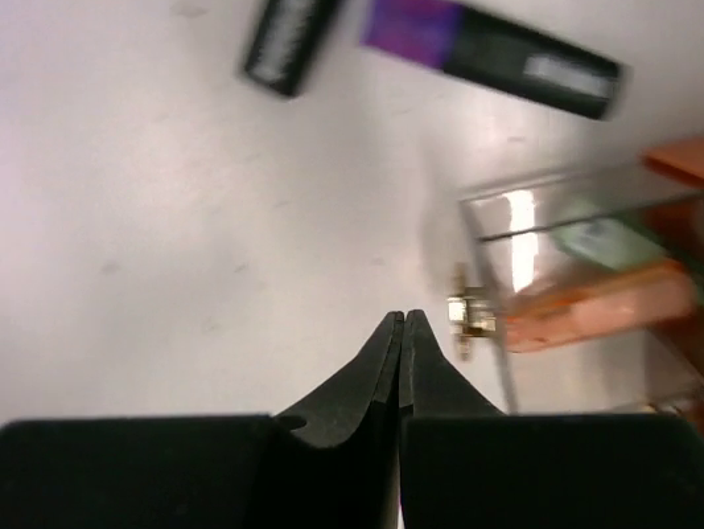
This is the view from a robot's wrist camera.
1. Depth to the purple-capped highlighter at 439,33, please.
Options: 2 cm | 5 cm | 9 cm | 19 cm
19 cm
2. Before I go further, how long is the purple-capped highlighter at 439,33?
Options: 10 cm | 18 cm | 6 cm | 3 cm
10 cm
